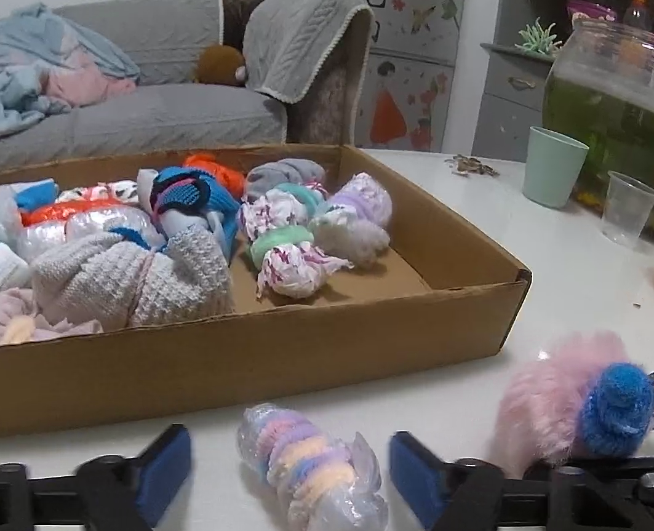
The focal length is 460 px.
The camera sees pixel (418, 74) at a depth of 58 inches.
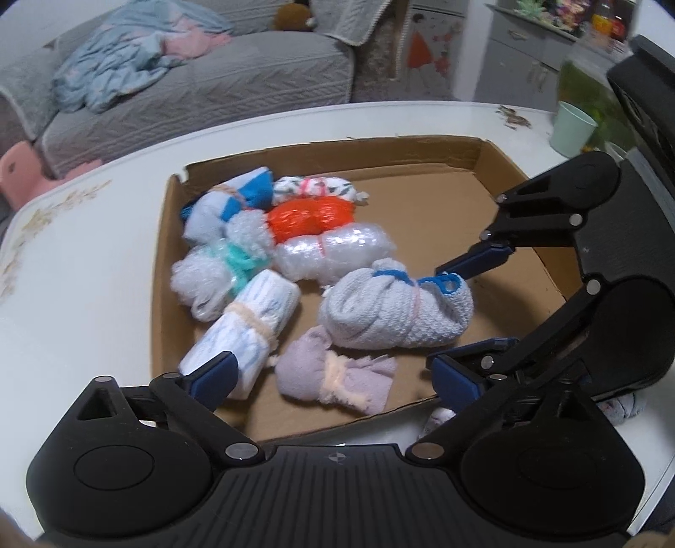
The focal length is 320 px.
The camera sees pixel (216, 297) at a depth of 7 inches.
